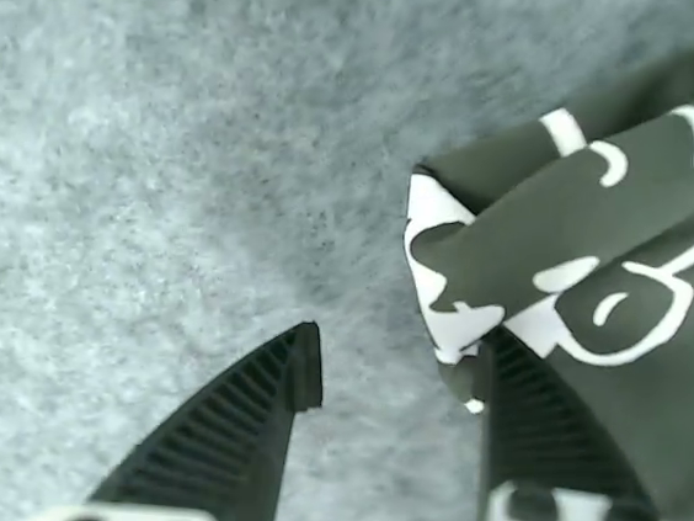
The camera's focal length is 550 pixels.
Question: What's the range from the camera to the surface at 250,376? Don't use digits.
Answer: Four inches.

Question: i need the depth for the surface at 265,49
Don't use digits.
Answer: Four inches.

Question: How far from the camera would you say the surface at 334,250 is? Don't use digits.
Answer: Five inches.

